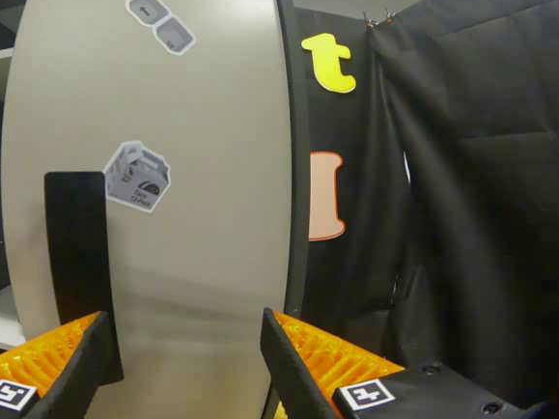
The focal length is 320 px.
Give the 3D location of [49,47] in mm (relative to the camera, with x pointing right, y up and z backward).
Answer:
(-202, 174, -190)

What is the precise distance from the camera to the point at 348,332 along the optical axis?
1079 mm

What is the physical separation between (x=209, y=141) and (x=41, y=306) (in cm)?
24.3

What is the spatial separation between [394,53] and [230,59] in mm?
1000

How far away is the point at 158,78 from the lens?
23.7 cm

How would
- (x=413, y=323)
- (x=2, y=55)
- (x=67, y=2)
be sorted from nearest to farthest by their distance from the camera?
1. (x=67, y=2)
2. (x=2, y=55)
3. (x=413, y=323)

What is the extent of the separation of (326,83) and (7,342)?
3.763 feet

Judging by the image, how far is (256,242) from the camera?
0.289 m

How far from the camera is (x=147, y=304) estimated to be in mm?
257

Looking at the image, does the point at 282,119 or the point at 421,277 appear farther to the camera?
the point at 421,277

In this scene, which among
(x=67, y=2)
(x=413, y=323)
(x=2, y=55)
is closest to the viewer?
(x=67, y=2)

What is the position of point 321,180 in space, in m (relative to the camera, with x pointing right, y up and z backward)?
(0.141, 0.105, -0.996)

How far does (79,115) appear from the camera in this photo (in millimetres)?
213

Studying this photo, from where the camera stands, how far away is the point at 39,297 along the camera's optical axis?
0.697 ft

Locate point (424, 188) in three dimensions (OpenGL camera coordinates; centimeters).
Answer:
(49.6, 6.6, -96.2)

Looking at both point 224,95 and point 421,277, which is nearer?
point 224,95

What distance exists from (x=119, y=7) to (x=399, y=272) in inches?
45.23

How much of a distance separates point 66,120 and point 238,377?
35.2 cm

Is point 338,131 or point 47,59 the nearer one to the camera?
point 47,59

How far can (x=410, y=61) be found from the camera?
91.2cm

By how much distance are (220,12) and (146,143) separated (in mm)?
175

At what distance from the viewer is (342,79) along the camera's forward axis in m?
1.013

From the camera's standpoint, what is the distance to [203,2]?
9.54 inches
